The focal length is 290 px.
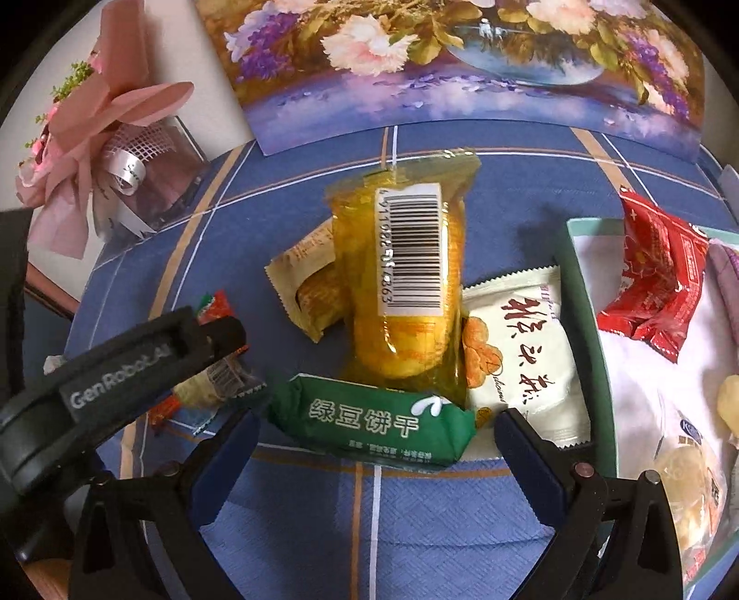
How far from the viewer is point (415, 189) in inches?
3.75

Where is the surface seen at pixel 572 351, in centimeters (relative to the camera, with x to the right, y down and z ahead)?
(9.8, 1.3, 11.5)

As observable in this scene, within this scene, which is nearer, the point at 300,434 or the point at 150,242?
the point at 300,434

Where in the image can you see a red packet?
[656, 282]

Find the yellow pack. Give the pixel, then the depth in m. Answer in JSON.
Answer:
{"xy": [407, 282], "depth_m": 0.102}

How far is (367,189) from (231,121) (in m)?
0.371

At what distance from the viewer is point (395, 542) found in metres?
0.108

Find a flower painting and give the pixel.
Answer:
(462, 69)

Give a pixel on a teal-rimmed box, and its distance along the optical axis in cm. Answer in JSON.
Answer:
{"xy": [587, 323], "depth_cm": 10.5}

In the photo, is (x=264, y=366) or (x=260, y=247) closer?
(x=264, y=366)

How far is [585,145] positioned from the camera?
0.580 feet

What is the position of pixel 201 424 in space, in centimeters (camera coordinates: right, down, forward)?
(-11.8, 6.8, 15.9)

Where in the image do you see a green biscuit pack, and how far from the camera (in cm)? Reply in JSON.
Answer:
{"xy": [374, 423], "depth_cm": 9.5}

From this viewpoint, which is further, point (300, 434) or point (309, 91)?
point (309, 91)

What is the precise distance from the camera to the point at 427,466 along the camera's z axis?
96 millimetres

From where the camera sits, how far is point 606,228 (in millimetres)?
115

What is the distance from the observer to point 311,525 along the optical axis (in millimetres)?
120

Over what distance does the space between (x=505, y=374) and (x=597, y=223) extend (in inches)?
4.08

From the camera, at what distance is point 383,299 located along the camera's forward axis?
4.16 inches

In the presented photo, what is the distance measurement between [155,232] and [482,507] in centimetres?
45.3

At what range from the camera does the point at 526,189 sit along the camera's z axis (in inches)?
6.70

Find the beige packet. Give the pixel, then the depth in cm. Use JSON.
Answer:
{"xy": [310, 282], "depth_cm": 13.9}

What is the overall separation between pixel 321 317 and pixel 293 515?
0.362ft
